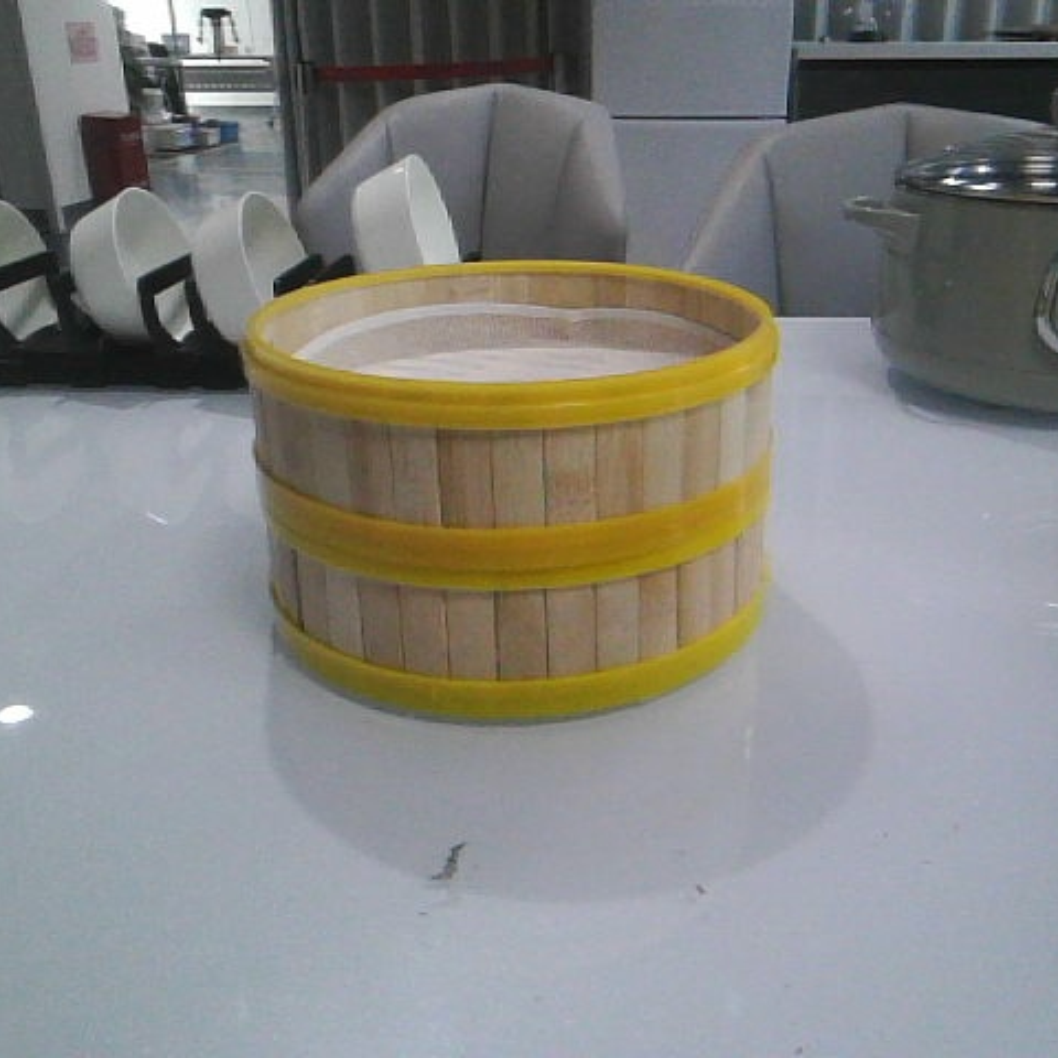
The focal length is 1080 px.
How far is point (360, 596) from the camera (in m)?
0.40
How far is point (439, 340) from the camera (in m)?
0.55
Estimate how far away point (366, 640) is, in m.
0.40
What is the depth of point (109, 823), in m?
0.35
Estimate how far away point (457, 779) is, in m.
0.38
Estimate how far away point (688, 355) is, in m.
0.52
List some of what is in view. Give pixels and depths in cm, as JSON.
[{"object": "grey electric cooking pot", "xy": [995, 307], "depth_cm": 66.5}, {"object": "black bowl rack", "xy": [31, 329], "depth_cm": 84.4}]
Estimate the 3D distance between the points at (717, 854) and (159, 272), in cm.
70.4
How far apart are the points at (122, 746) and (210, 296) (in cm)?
42.7
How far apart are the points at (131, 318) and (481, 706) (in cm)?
51.1
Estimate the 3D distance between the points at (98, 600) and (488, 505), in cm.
23.2
